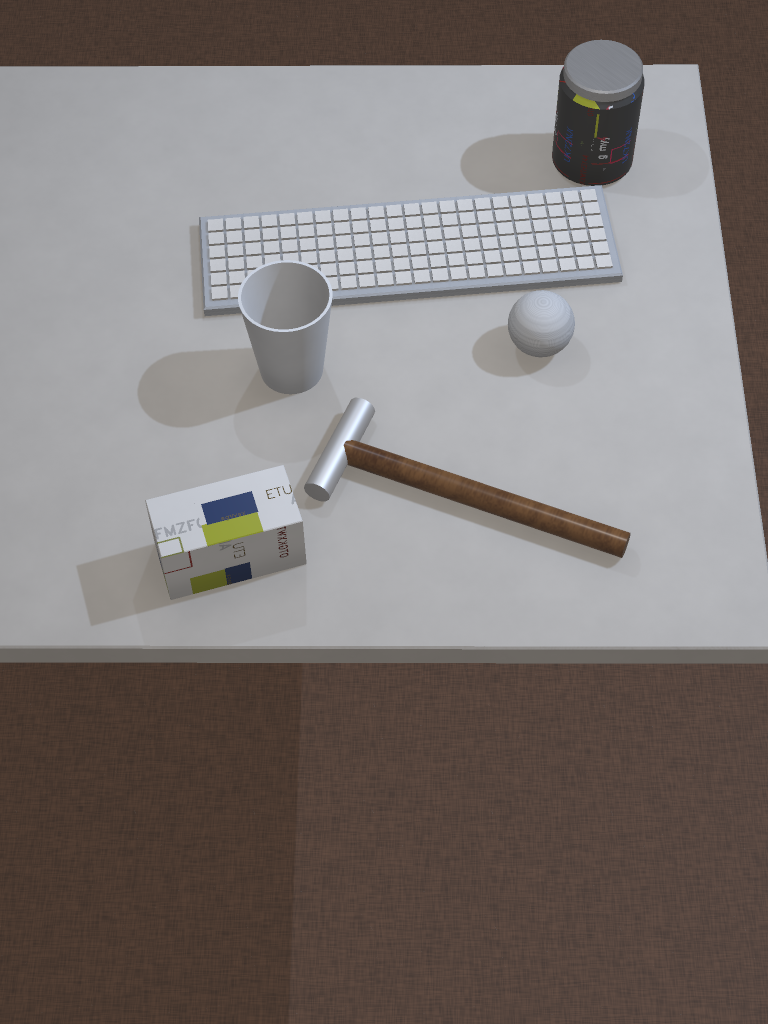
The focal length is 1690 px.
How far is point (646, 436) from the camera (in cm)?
165.1
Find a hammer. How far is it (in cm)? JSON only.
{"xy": [448, 485], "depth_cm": 159.3}
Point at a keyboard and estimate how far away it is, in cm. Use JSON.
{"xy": [419, 246], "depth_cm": 177.0}
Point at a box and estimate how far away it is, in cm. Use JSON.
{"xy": [227, 531], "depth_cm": 150.7}
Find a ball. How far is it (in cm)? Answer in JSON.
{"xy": [541, 323], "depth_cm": 165.6}
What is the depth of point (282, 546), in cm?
153.6
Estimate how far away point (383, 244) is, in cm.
177.4
